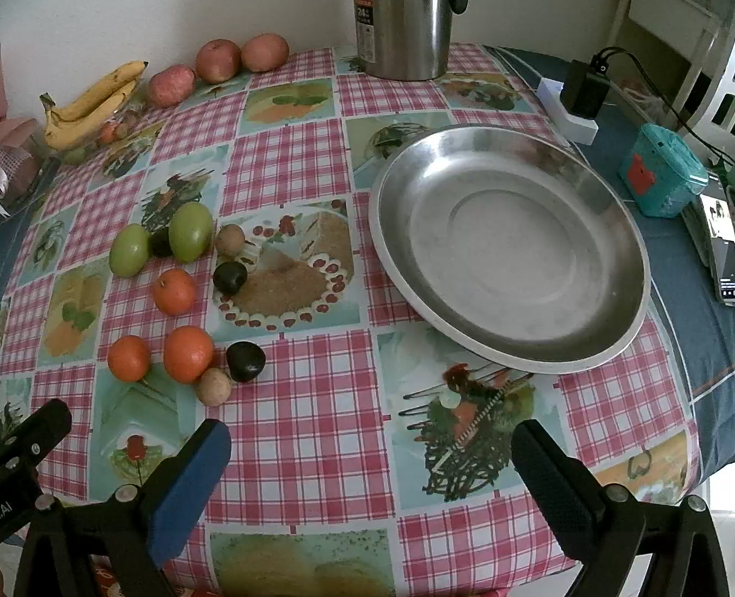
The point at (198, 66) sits 0.39 m from the camera.
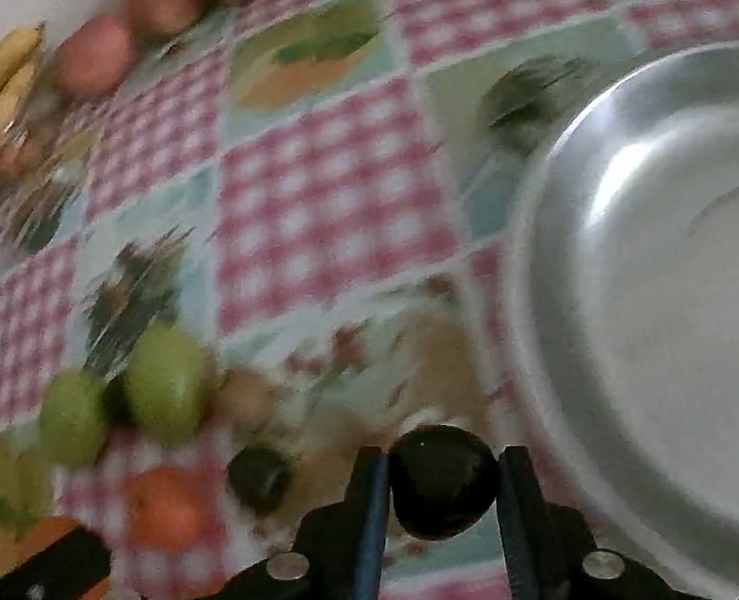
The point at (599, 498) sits 0.14 m from the camera.
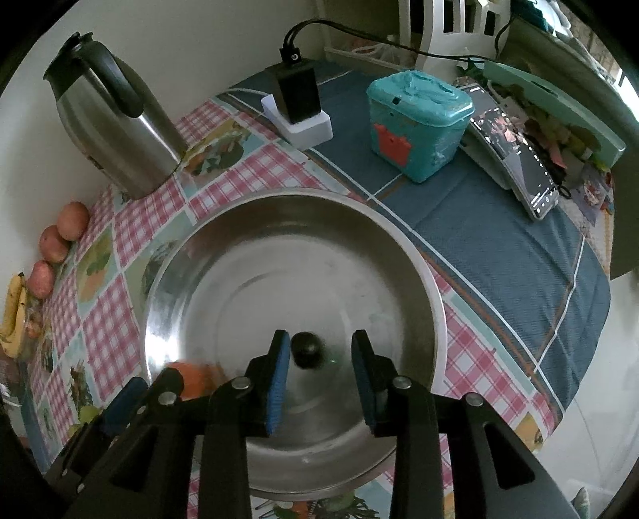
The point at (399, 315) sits 0.17 m from the camera.
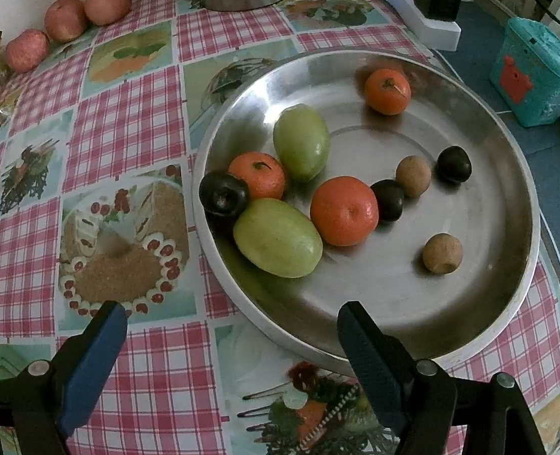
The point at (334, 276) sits 0.19 m from the camera.
